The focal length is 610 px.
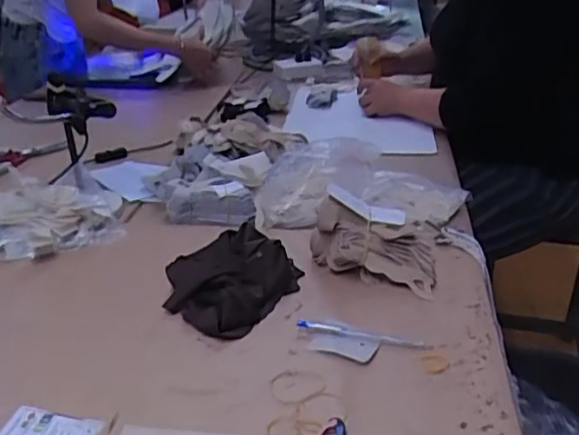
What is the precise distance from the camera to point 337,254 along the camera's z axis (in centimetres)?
72.9

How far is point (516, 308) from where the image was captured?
80.94 inches

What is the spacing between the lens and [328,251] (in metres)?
0.736

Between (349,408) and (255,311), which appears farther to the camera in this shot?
(255,311)

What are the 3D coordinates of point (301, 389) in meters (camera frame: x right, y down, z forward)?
(0.011, 0.162, 0.575)

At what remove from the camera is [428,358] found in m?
0.607

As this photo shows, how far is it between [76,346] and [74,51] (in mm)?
1346

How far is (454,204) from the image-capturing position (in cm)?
93.4

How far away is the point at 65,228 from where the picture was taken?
80.5 centimetres

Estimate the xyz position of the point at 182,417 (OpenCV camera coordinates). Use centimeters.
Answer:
(-9.6, 17.9, 54.9)

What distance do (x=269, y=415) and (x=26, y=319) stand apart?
13.29 inches

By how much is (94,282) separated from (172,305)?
0.405ft

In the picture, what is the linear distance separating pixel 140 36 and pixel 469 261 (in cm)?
141.7

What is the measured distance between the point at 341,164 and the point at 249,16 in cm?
131.5

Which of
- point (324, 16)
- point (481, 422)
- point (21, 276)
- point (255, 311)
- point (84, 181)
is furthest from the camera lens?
point (324, 16)

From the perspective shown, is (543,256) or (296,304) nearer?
(296,304)

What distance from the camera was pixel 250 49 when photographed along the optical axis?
2.065 meters

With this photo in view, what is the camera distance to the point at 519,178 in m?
1.227

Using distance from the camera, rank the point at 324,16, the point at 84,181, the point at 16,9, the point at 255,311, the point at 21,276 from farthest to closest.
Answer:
the point at 324,16 > the point at 16,9 > the point at 84,181 > the point at 21,276 > the point at 255,311

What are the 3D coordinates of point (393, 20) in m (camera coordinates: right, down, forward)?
(0.337, -0.636, 1.970)

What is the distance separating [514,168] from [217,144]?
59.4 centimetres

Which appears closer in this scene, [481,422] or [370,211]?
[481,422]

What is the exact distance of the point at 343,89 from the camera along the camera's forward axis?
5.228 ft
